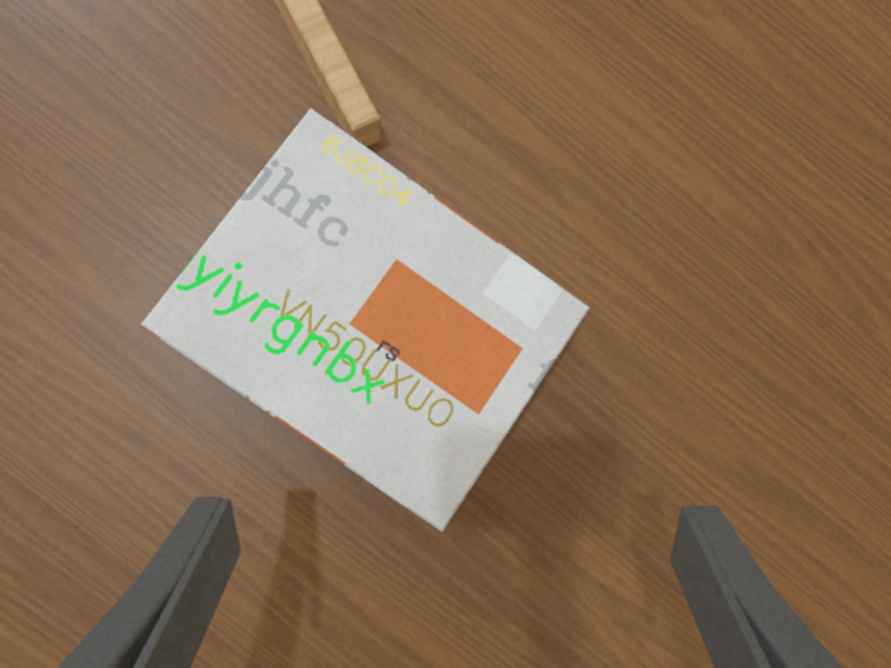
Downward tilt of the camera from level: 82°
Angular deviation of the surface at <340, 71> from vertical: 90°
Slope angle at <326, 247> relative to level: 0°
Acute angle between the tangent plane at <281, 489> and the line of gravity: 90°
